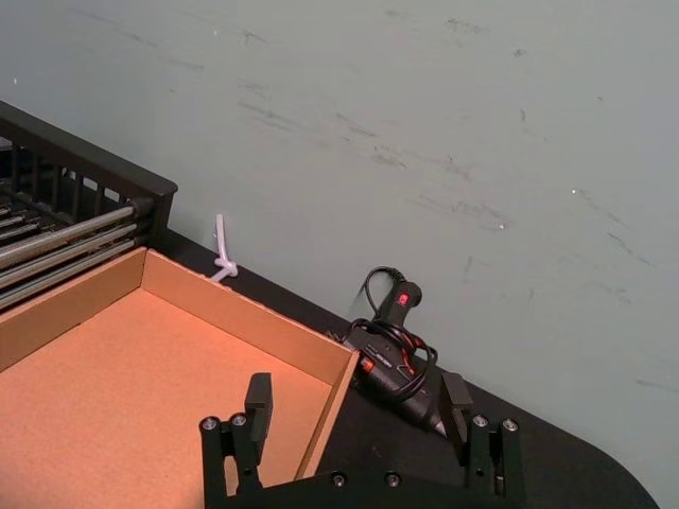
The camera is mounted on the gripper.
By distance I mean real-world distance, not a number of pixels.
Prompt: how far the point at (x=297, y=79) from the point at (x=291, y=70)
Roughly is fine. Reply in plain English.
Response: About 1 centimeter, straight-line.

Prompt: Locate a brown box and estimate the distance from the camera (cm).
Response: (x=127, y=392), 27 centimeters

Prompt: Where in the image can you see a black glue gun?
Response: (x=399, y=351)

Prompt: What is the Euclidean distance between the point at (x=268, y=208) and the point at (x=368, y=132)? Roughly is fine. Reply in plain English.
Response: Approximately 13 centimeters.

